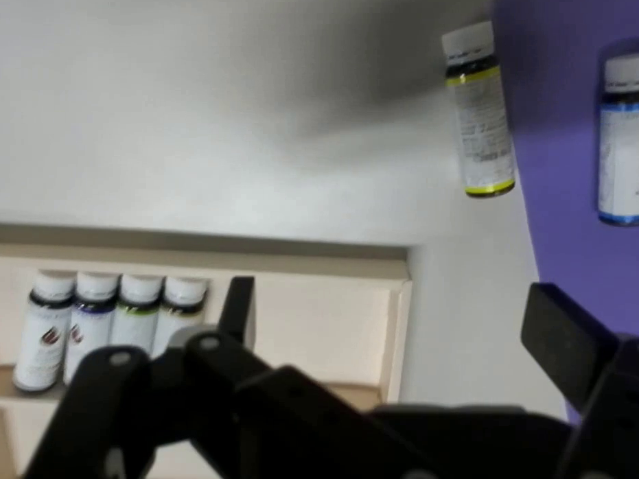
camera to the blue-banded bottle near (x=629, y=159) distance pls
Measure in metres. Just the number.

0.240

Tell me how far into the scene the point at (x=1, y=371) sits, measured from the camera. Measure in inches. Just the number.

11.9

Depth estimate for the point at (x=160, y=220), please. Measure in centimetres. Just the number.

27.3

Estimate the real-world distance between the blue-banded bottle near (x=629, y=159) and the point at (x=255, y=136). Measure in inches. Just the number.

7.0

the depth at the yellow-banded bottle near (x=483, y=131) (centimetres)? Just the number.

23.8

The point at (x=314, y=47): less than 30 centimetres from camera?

Yes.

